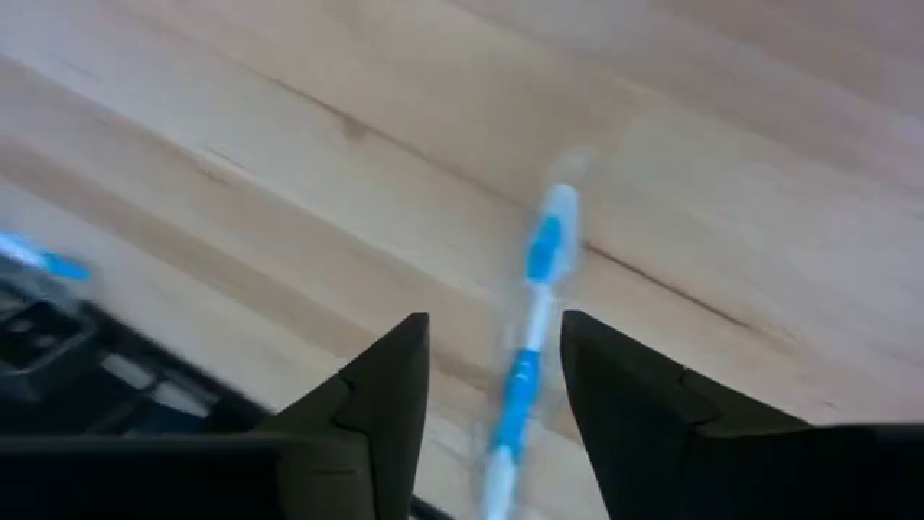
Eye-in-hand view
the toothbrush @ [550, 262] L/R - right
the toothbrush @ [550, 262] depth estimate - 6 inches
